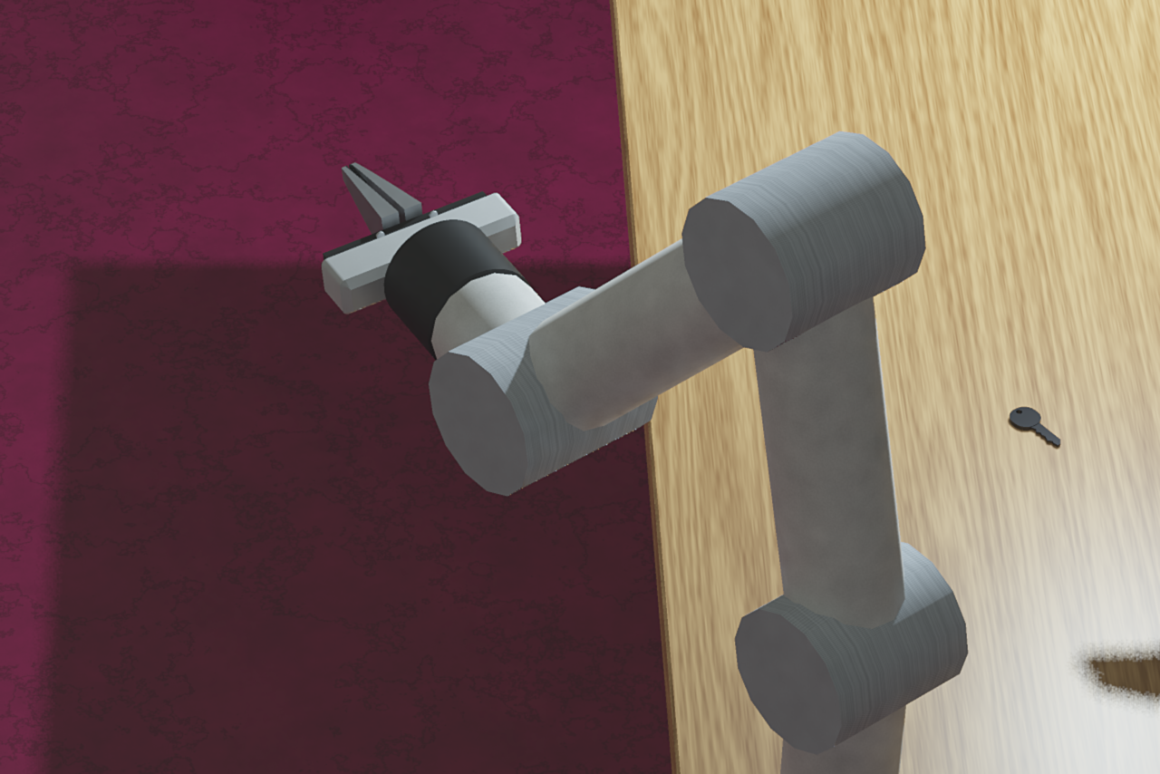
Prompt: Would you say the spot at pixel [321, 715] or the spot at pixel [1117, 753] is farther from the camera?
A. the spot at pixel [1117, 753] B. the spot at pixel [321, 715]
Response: B. the spot at pixel [321, 715]

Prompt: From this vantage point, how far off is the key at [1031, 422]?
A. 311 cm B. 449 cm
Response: A. 311 cm

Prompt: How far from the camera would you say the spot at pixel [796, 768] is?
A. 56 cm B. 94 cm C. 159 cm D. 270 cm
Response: D. 270 cm

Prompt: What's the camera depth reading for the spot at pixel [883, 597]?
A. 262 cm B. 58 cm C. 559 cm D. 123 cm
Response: A. 262 cm

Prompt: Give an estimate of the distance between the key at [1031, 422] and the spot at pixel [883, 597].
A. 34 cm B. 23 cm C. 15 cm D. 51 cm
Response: D. 51 cm

